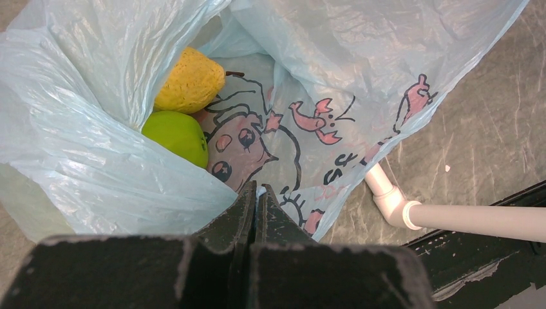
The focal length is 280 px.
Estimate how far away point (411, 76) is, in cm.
25.9
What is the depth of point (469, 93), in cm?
42.9
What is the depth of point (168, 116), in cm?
25.7
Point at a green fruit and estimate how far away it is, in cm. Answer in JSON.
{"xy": [171, 128], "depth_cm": 25.2}
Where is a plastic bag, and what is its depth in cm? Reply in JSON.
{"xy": [304, 120], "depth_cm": 32.0}
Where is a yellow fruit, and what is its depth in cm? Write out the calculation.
Position in the image: (196, 80)
Opposite edges: (177, 111), (209, 59)
Apparent size = √((209 - 177)² + (111 - 59)²) = 61 px
Physical size ≈ 6.0 cm
Depth = focal length × physical size / apparent size = 280 × 6.0 / 61 = 27.5 cm
